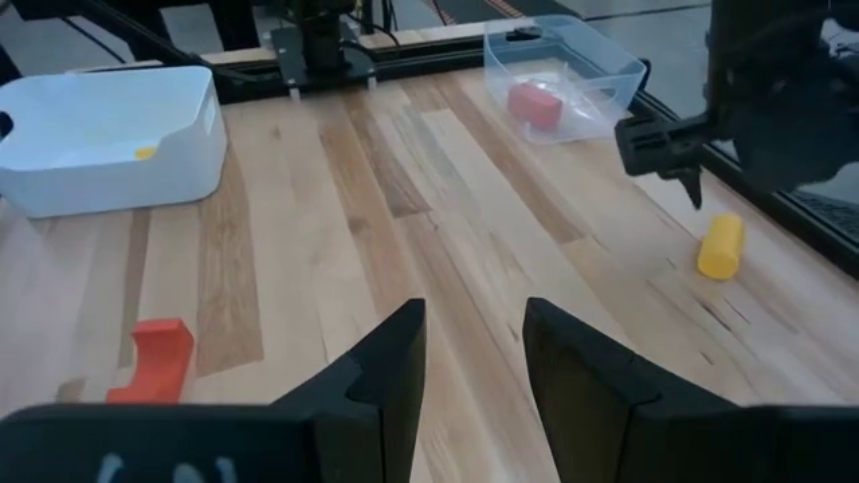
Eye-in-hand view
<question>Which object is more distant from the gripper's fingertips, the orange arch block located at (163, 336) or the yellow block located at (720, 254)?</question>
<answer>The yellow block</answer>
<question>To get to the orange arch block located at (163, 336), which way along the depth axis does the red block located at (534, 106) move, closer to the camera or farther from it?</question>
<answer>Closer</answer>
<question>To be placed on the orange arch block located at (163, 336), does the red block located at (534, 106) have to go down or up in the frame?</question>
<answer>Down</answer>
<question>Moving the yellow block located at (720, 254) horizontally to reach the red block located at (534, 106): right or left?</question>
<answer>Left</answer>
